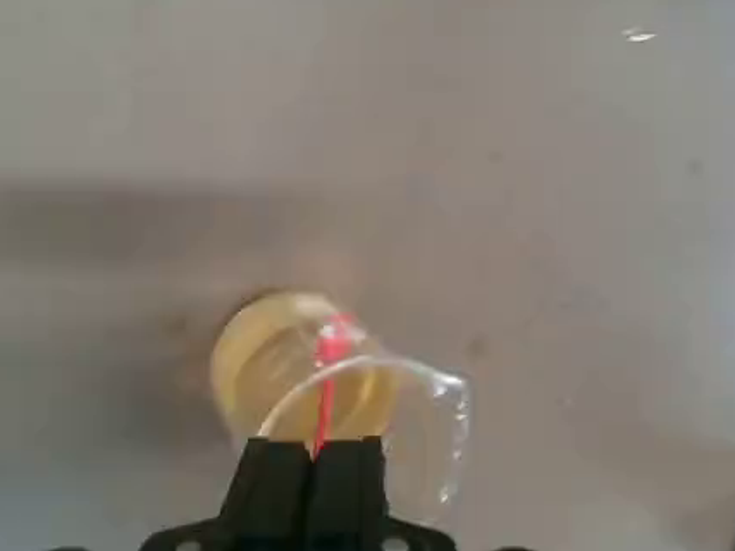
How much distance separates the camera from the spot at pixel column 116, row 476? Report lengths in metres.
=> 0.287 m.
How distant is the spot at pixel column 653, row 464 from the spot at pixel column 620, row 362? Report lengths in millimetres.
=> 79 mm.
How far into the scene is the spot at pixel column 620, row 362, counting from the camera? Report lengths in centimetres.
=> 37.5 cm.
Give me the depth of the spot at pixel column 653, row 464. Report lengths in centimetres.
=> 40.6 cm.
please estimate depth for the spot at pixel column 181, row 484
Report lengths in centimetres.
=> 29.9 cm.
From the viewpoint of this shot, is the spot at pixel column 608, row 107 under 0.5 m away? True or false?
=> True.
